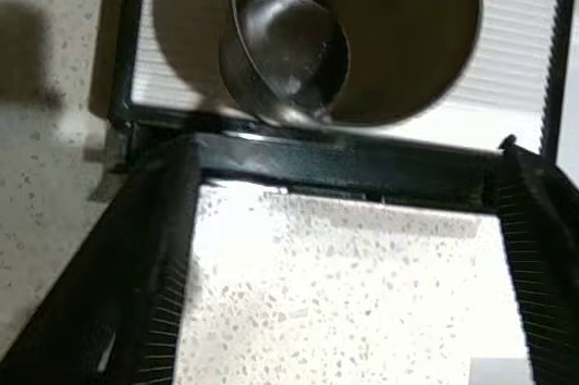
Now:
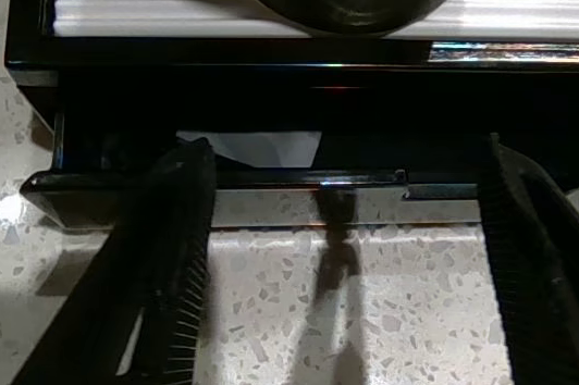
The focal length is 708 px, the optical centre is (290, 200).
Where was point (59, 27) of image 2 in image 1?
[133, 99]
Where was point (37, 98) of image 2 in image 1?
[114, 123]
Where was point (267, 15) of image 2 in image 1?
[236, 106]
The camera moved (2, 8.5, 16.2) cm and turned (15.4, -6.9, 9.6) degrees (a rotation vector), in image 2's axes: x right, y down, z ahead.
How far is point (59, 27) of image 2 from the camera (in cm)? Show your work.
In image 1: (133, 99)
Lens distortion: small
Corrected for the turn = (133, 99) rotated by (-15.4, 6.9, -9.6) degrees = (222, 310)
Parallax in y = 310 - 27 = 283 px
Pixels from centre = 310 - 200 = 110 px
Depth = (focal length · move down - pixels from centre · move ahead) / parallax = (708 · 8.5 - 110 · 16.2) / 283 = (6018 - 1782) / 283 = 4236 / 283 = 15.0 cm
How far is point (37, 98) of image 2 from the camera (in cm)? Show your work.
In image 1: (114, 123)
Lens distortion: small
Corrected for the turn = (114, 123) rotated by (-15.4, 6.9, -9.6) degrees = (207, 337)
Parallax in y = 337 - 98 = 239 px
Pixels from centre = 337 - 200 = 137 px
Depth = (focal length · move down - pixels from centre · move ahead) / parallax = (708 · 8.5 - 137 · 16.2) / 239 = (6018 - 2219.4) / 239 = 3798.6 / 239 = 15.9 cm
